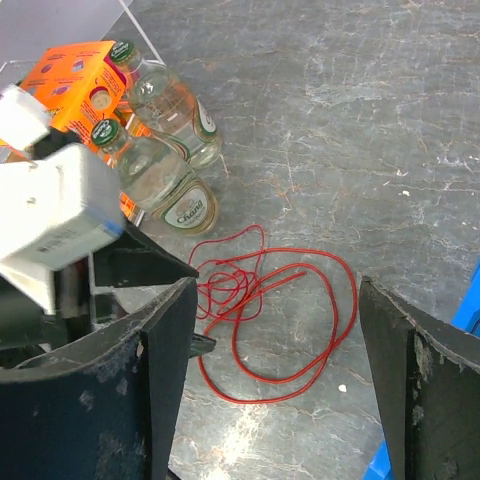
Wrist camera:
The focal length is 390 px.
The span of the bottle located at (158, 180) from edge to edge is 6.3 cm.
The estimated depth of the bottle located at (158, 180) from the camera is 36.2 cm.
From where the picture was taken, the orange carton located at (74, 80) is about 40.4 cm away.
